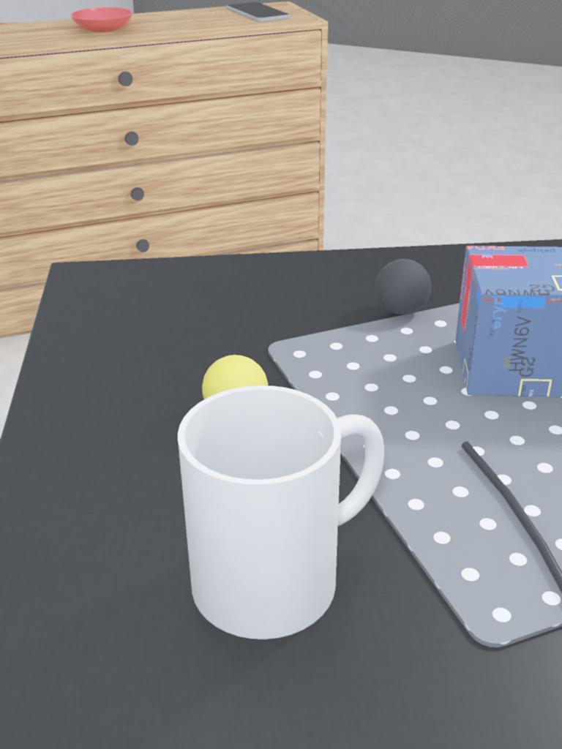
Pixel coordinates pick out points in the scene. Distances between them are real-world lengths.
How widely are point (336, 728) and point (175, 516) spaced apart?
162 mm

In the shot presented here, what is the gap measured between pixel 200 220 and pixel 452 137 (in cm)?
137.4

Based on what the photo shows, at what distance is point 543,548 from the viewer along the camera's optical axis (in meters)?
0.47

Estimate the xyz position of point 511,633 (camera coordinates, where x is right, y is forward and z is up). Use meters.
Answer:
(0.112, 0.429, -0.126)

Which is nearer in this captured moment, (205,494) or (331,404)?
(205,494)

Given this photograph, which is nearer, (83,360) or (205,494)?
(205,494)

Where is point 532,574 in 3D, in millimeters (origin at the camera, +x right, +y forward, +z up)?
(131, 461, -105)

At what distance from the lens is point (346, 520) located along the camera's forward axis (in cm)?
46.8

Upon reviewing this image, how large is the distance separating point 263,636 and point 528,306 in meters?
0.27

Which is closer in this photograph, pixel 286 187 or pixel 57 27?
pixel 57 27

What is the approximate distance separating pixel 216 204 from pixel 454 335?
1.29 metres

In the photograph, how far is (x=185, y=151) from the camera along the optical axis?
178.6 cm

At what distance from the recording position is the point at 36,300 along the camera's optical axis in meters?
1.84

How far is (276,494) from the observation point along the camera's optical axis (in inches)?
15.01

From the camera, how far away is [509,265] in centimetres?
58.8

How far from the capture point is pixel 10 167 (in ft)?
5.53

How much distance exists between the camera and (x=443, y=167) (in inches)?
106.41
